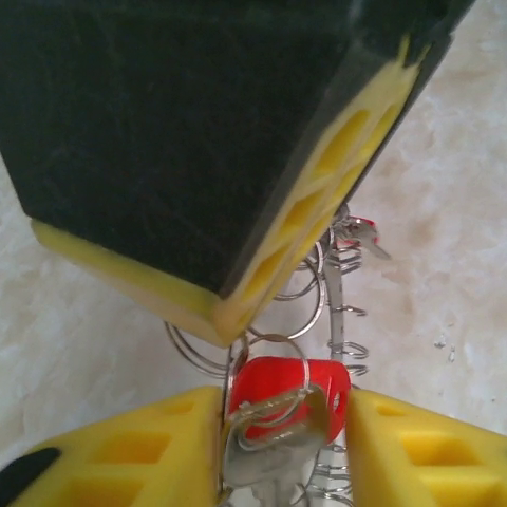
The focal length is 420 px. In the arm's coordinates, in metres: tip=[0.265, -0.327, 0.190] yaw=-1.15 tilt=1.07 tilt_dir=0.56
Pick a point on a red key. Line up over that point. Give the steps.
Red key: pixel (266, 377)
Where the gripper would land: (285, 408)
Error right in the picture ≈ -0.003 m
Error up in the picture ≈ 0.005 m
Picture right, in the arm's axes = (cos(yaw), sin(yaw)) = (cos(-1.15), sin(-1.15)) = (0.408, -0.913)
Picture up, in the arm's axes = (-sin(yaw), cos(yaw)) = (0.913, 0.408)
Move = error right · picture right + error up · picture up = -0.003 · (0.408, -0.913) + 0.005 · (0.913, 0.408) = (0.003, 0.005) m
Goal = tip + move = (0.265, -0.327) + (0.003, 0.005) = (0.268, -0.322) m
Distance to move = √(0.003² + 0.005²) = 0.006 m
Lined up already (within 0.02 m)? 0.006 < 0.02, so yes
